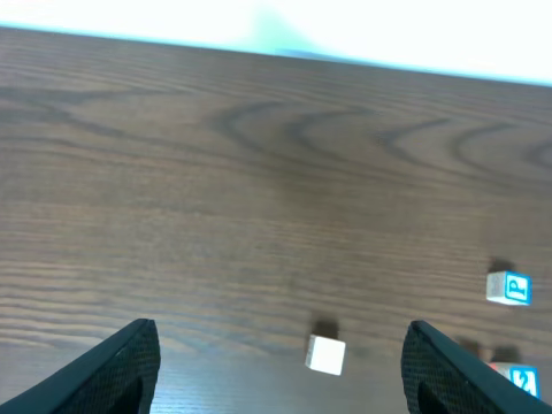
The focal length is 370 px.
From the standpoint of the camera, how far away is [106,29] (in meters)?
0.448

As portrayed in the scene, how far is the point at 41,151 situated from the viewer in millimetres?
408

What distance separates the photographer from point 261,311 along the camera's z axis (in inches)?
15.39

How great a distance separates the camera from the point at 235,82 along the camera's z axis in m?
0.456

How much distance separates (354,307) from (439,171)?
197 millimetres

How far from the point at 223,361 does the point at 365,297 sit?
0.163m

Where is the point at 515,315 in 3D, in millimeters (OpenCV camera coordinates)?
(272, 123, 418)

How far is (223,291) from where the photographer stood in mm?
391

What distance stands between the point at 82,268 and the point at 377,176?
341 millimetres

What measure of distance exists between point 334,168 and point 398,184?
0.262ft

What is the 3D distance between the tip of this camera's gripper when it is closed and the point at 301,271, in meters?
0.314

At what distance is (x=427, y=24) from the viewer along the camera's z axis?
0.420m

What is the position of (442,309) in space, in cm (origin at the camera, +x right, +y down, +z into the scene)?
(18.4, 11.4, 41.1)

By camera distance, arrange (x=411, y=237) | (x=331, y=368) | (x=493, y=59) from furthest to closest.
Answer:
(x=493, y=59) → (x=411, y=237) → (x=331, y=368)

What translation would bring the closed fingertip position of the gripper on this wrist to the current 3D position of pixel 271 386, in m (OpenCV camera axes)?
(-0.003, 0.147, 0.278)

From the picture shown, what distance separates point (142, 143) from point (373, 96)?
0.287 m

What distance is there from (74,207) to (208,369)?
220mm

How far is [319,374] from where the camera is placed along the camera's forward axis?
38.1 centimetres

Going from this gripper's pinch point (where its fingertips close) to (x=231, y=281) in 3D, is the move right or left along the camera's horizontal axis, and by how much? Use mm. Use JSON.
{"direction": "left", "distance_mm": 46}

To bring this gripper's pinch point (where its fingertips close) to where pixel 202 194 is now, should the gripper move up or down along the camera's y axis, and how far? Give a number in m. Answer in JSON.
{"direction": "up", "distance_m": 0.047}

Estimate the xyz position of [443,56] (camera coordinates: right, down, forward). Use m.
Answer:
(0.212, -0.190, 0.468)

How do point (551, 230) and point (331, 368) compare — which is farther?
point (551, 230)

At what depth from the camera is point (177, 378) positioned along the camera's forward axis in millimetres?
366

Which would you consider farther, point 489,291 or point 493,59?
point 493,59

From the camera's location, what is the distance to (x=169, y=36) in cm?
45.4

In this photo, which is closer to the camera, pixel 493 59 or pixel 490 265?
pixel 490 265

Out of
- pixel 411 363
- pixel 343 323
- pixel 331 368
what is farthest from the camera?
pixel 343 323
